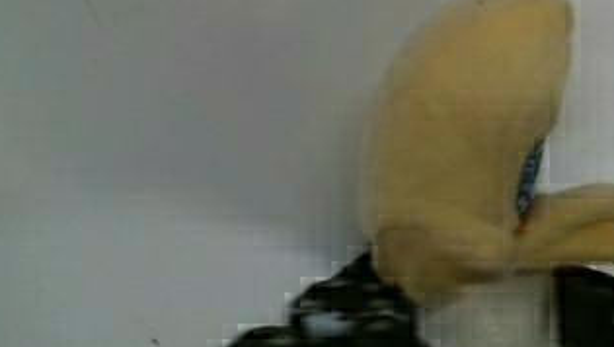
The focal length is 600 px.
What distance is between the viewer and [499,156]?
14.5 centimetres

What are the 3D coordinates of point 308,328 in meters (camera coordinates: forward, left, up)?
(0.118, 0.000, -0.030)

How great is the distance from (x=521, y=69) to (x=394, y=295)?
0.206 feet

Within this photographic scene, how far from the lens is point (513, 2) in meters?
0.148

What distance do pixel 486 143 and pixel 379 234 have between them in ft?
0.114

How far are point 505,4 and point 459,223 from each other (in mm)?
56

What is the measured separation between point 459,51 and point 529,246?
52 millimetres

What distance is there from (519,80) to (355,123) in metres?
0.052

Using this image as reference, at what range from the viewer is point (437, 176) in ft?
0.476

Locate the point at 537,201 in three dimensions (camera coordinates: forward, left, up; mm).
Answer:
(156, -61, -8)

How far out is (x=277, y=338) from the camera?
0.346ft

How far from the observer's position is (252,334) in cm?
10.9

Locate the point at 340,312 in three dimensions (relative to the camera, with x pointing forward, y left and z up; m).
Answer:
(0.124, -0.007, -0.029)

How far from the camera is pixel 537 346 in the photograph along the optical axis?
0.519 ft

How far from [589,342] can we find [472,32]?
3.10 inches

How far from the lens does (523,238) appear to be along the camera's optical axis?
0.491ft

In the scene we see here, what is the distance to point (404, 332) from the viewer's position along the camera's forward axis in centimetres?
10.9

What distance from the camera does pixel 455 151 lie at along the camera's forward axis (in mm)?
144
